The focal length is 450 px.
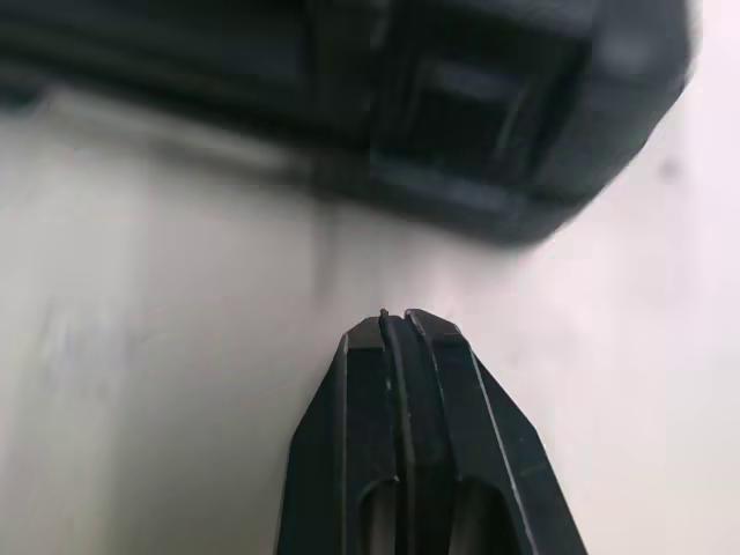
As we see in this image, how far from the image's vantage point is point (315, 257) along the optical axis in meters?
0.100

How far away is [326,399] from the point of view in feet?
0.222

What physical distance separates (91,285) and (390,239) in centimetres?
6.5

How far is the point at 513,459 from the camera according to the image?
0.192ft

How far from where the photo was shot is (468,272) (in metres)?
0.103

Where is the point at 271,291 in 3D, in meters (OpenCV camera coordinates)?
(-0.021, 0.003, 0.098)

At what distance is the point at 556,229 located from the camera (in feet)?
0.330

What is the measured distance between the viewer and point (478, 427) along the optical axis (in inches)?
2.41

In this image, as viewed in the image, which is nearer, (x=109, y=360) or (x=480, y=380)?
(x=480, y=380)

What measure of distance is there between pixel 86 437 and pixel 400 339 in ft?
0.213

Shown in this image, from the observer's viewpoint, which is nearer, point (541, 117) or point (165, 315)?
point (541, 117)

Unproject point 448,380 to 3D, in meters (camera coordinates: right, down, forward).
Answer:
(0.011, 0.015, 0.067)

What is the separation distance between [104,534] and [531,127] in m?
0.104

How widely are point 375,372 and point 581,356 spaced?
55 millimetres

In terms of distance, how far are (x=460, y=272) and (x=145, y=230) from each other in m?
0.070

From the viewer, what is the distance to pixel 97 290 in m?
0.096

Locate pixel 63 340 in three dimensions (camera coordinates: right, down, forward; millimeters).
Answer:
(-63, 12, 93)

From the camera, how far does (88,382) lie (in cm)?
9.1

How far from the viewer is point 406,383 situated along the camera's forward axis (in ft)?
0.217

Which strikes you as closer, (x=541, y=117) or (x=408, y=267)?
(x=541, y=117)
